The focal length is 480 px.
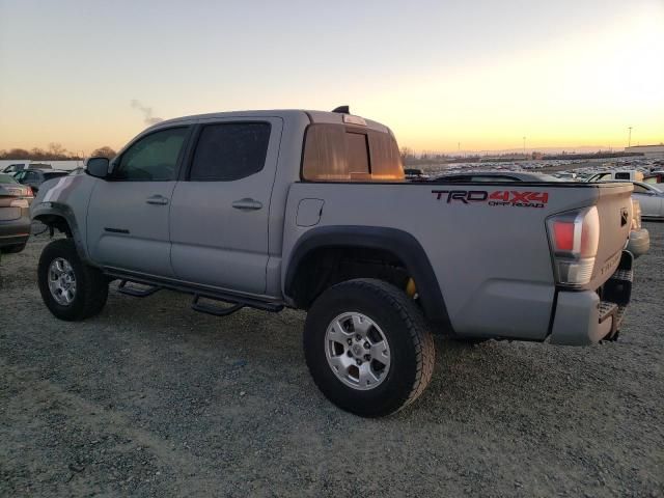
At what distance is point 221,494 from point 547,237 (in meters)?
2.10

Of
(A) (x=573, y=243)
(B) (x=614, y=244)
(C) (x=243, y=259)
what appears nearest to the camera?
(A) (x=573, y=243)

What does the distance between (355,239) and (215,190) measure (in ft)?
4.44

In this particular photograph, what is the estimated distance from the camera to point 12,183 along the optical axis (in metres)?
7.88

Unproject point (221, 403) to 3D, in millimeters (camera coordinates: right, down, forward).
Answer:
(-758, 1057, 3301)

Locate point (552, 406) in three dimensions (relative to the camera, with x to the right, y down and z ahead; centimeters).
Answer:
(151, 108, 331)

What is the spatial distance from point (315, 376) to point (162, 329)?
7.48 ft

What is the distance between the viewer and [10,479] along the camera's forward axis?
8.02 feet

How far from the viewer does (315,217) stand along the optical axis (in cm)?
326

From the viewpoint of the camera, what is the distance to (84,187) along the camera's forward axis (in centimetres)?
489

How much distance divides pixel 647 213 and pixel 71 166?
42366 mm

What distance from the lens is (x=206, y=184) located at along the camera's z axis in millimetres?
3881

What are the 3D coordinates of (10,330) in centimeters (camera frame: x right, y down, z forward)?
(-317, 81, 476)

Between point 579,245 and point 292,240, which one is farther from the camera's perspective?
point 292,240

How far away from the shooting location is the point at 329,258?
3.52 meters

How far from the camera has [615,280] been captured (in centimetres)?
333

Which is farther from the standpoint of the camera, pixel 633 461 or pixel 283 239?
pixel 283 239

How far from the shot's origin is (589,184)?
8.49 feet

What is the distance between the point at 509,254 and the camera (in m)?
2.61

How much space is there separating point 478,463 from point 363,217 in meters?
1.56

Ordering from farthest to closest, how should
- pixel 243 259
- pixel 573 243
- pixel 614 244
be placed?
pixel 243 259, pixel 614 244, pixel 573 243

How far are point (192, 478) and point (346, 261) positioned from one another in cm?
179

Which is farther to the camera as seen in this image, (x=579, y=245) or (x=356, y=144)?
(x=356, y=144)
